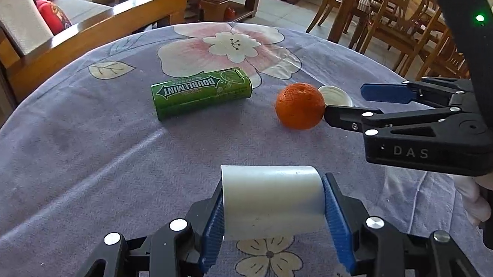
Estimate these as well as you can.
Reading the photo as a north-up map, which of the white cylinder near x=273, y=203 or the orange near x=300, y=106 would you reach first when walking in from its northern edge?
the orange
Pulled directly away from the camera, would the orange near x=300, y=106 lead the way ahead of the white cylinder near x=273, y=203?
yes
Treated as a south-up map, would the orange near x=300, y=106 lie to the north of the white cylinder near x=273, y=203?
no
